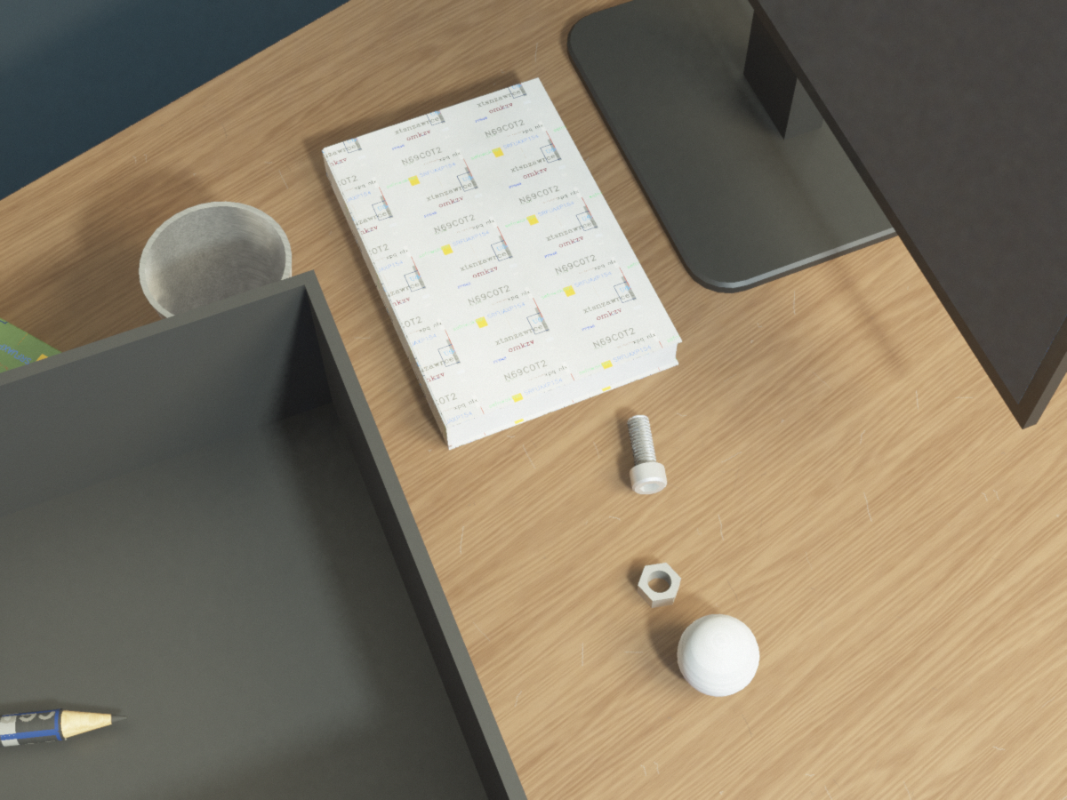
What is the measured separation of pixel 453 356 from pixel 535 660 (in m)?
0.17

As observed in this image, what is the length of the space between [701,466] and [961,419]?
145mm

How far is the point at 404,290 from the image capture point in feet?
2.86

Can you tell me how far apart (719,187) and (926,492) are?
0.22 metres

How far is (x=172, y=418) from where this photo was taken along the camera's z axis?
2.676 feet

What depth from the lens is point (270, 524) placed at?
0.83 meters

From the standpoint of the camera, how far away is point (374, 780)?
2.505ft

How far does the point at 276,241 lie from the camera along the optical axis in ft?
2.73

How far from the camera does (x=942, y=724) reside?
30.66 inches

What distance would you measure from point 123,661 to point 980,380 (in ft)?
1.58

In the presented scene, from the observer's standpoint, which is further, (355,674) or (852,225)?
(852,225)

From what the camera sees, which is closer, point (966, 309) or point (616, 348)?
point (966, 309)

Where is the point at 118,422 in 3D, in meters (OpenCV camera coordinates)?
(-0.210, 0.011, 0.800)

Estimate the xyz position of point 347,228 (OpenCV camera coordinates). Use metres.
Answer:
(-0.109, -0.100, 0.924)

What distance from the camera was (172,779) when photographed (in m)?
0.76

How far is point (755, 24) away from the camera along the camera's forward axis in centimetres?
92.2

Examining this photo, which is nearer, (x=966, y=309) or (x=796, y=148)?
(x=966, y=309)
